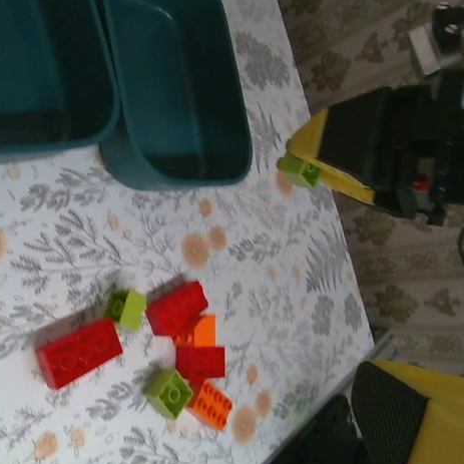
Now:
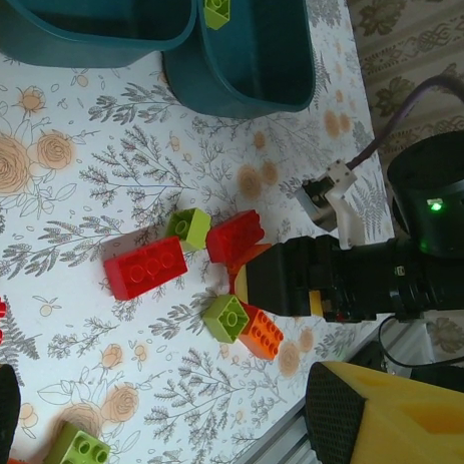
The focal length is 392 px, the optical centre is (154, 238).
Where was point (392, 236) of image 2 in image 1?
[354, 283]
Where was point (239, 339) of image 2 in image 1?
[184, 412]
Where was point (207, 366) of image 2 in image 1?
[152, 443]
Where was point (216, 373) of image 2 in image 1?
[163, 449]
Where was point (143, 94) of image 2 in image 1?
[79, 178]
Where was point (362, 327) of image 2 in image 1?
[325, 381]
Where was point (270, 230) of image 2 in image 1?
[219, 296]
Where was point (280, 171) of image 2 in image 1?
[228, 235]
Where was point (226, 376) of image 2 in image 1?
[174, 451]
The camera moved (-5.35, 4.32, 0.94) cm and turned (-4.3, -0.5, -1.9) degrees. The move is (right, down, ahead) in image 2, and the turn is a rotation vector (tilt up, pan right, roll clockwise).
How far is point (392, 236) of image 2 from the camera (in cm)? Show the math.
Same point in image 1: (354, 283)
Lens distortion: small
With the camera's turn undone = (354, 283) rotated by (4.3, 0.5, 1.9) degrees = (356, 260)
Disparity in x = 356 - 392 = -36 px
Pixels from centre = 356 - 154 = 202 px
Depth = (focal length * move right - pixels from centre * move ahead) / disparity = (392 * (-5.35) - 202 * 0.94) / (-36) = (-2097.2 - 189.88) / (-36) = -2287.08 / (-36) = 63.5 cm
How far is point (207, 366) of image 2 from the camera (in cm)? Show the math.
Same point in image 1: (152, 443)
Lens distortion: small
With the camera's turn undone = (152, 443) rotated by (4.3, 0.5, 1.9) degrees = (149, 407)
Disparity in x = 149 - 207 = -58 px
Pixels from centre = 149 - 154 = -5 px
Depth = (focal length * move right - pixels from centre * move ahead) / disparity = (392 * (-5.35) - (-5) * 0.94) / (-58) = (-2097.2 - (-4.7)) / (-58) = -2092.5 / (-58) = 36.1 cm
